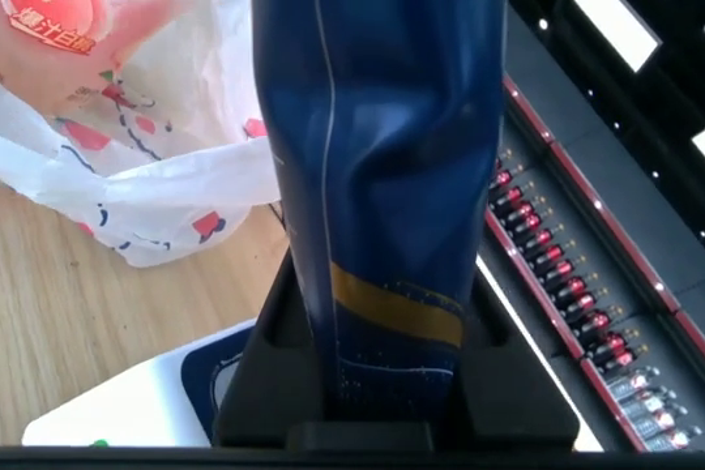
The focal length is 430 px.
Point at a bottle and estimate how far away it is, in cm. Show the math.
Position in the image: (636, 380)
Endpoints: (610, 394), (658, 370)
Apparent span = sqrt((658 - 610)^2 + (394 - 370)^2) = 54 px
True span ≈ 18.6 cm
Depth = focal length * true span / apparent span = 430 * 18.6 / 54 = 148.1 cm
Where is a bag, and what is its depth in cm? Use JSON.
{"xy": [161, 187], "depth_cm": 16.8}
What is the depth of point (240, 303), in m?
0.34
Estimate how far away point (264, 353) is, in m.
0.08
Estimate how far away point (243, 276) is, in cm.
36.3
